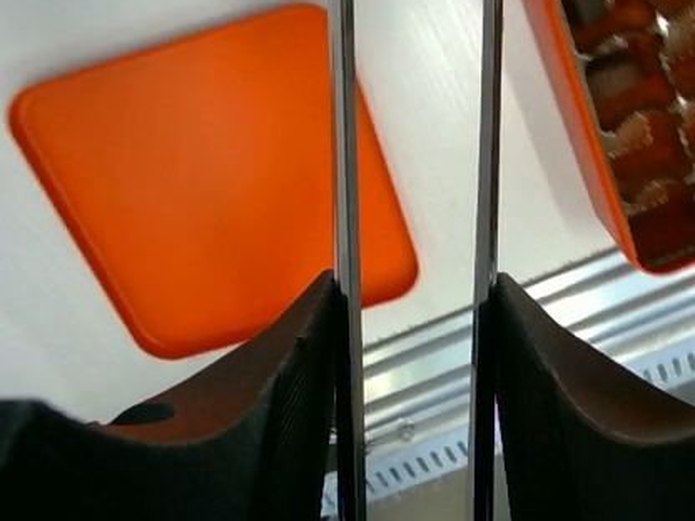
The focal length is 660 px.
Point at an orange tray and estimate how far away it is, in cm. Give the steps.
Pixel: (181, 154)
Edge pixels: (72, 233), (330, 153)
Apparent size = sqrt((330 - 72)^2 + (233 - 153)^2) = 270 px
Physical size ≈ 15.9 cm
Depth = focal length * physical size / apparent size = 660 * 15.9 / 270 = 38.9 cm
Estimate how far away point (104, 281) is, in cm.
39.8
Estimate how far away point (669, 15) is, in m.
0.333
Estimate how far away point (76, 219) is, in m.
0.378
